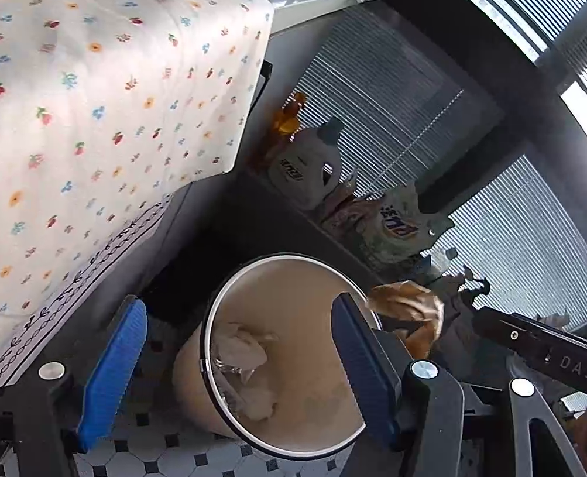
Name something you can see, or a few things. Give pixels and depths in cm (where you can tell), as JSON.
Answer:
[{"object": "floral-clothed table", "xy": [3, 98], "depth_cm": 9.5}, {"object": "cream waste bin", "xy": [296, 443]}]

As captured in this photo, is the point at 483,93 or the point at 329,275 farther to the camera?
the point at 483,93

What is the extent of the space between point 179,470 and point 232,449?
0.555 feet

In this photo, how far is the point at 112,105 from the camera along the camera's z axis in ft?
0.476

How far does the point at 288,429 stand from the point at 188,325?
24.67 inches

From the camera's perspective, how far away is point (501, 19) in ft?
1.861

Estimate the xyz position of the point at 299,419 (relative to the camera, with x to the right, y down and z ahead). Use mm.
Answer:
(18, 272, 493)

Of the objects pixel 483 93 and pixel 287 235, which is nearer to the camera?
pixel 483 93

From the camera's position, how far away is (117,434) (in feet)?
2.534

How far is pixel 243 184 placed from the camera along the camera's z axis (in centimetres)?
95.8

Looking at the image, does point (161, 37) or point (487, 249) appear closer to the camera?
point (161, 37)

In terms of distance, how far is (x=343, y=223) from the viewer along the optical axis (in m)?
0.942

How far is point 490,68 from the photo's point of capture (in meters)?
0.646

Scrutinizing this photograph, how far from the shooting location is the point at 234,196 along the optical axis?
39.39 inches

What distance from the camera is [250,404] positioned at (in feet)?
1.773

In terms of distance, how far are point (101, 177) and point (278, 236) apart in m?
0.863

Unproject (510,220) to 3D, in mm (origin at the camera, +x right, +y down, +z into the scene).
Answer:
(598, -35, 859)

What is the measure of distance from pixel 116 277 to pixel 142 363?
502 millimetres
